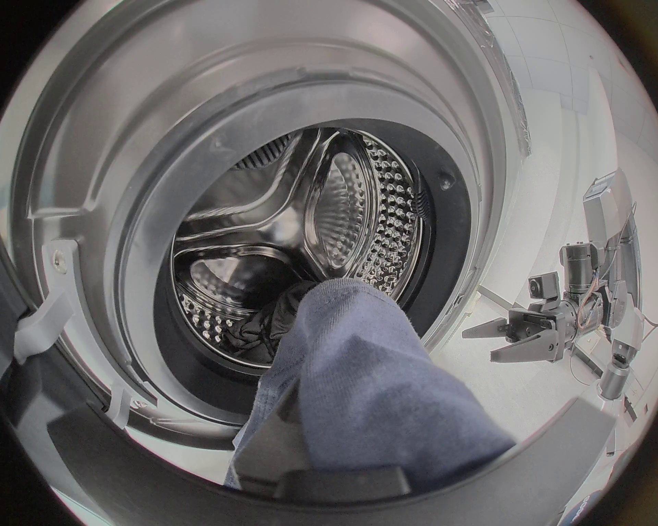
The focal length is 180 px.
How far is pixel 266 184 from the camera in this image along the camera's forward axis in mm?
296

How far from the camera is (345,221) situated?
38.0cm

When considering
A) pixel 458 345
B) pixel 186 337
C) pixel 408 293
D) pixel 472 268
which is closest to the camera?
pixel 186 337

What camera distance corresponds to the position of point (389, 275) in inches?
12.30

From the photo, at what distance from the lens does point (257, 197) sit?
0.975ft

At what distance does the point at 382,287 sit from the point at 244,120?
327mm

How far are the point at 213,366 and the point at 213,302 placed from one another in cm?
28.0

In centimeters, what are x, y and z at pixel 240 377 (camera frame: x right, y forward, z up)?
(-10.2, 16.9, -13.3)

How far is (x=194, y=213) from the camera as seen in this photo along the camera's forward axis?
0.270 m

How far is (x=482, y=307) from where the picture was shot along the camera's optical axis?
1.360 m

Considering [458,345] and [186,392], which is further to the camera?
[458,345]

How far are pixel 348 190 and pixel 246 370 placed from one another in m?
0.358

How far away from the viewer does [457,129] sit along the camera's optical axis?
8.2 centimetres

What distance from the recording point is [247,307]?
1.392 feet

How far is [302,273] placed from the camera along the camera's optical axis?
403 millimetres

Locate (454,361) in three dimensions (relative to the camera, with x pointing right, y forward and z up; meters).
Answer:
(0.635, 0.704, -0.506)

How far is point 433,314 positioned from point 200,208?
41.7 centimetres

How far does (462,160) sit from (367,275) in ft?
0.942

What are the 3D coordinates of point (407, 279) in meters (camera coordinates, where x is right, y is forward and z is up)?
(0.128, 0.272, -0.028)

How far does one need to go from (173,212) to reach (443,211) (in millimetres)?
214

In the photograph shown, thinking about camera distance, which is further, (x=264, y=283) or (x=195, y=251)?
(x=264, y=283)

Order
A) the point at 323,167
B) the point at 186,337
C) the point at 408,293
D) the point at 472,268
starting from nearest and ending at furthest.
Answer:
the point at 186,337, the point at 472,268, the point at 408,293, the point at 323,167

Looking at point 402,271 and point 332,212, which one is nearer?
point 402,271
